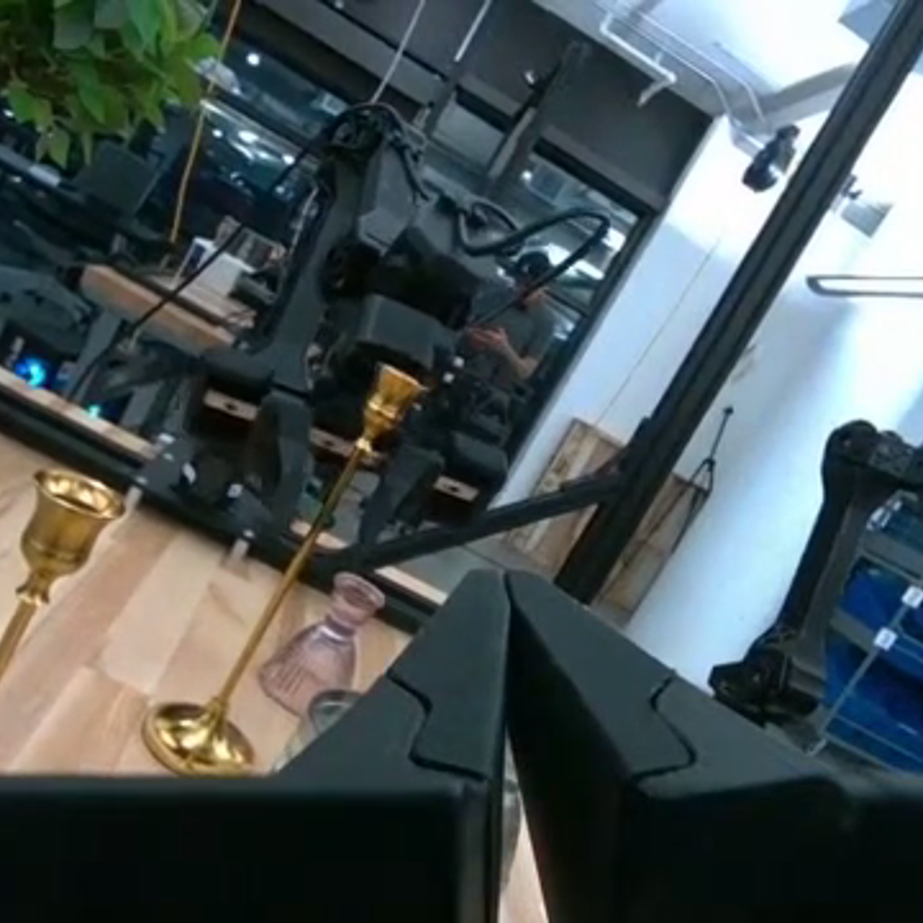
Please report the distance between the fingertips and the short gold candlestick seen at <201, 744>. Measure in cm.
41.9 centimetres in a straight line.
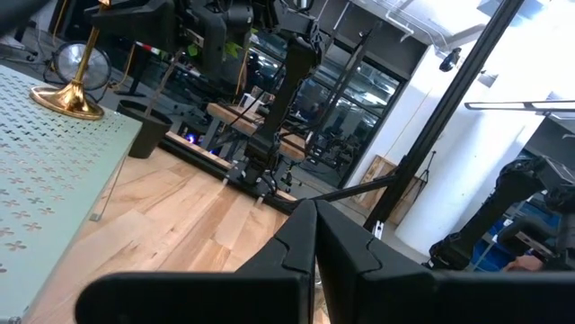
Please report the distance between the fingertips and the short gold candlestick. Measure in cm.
31.4 centimetres in a straight line.
